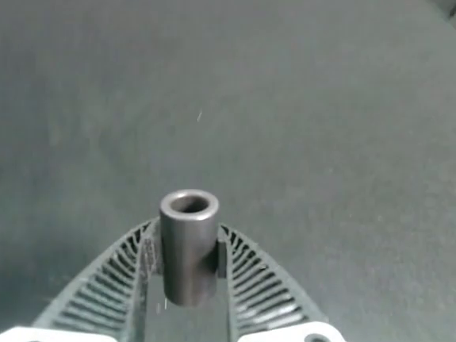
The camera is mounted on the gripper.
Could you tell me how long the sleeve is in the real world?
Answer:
Taking its longest dimension, the sleeve measures about 0.04 m.
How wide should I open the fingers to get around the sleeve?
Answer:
The width across the sleeve works out to 0.02 m.
